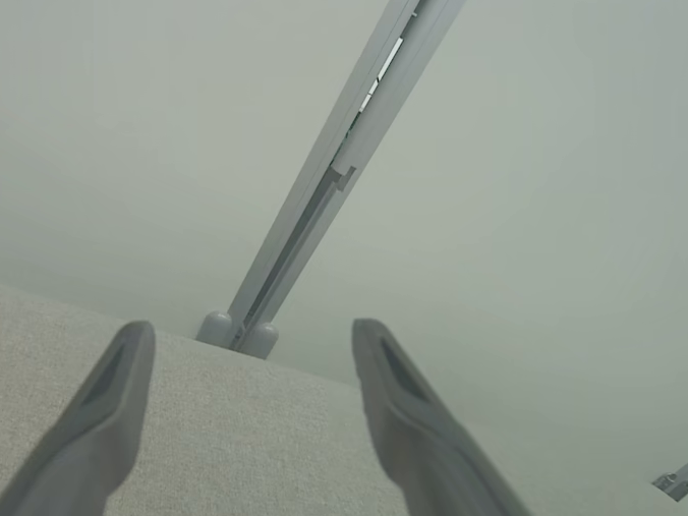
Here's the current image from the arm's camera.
1. Which one is less deep in the scene, the spot at pixel (371, 164) or the spot at pixel (174, 409)?
[A] the spot at pixel (371, 164)
[B] the spot at pixel (174, 409)
[B]
2. Which one is closer to the lens, the spot at pixel (479, 23) or the spot at pixel (3, 114), in this image?
[A] the spot at pixel (479, 23)
[B] the spot at pixel (3, 114)
[B]
3. How far does the spot at pixel (216, 16) lie from the point of view of this shot?
[A] 10.1 inches
[B] 21.5 inches
[C] 4.7 inches
[B]
4. Next: the spot at pixel (113, 463) or the spot at pixel (678, 37), which is closer to the camera?
[A] the spot at pixel (678, 37)
[B] the spot at pixel (113, 463)
[B]
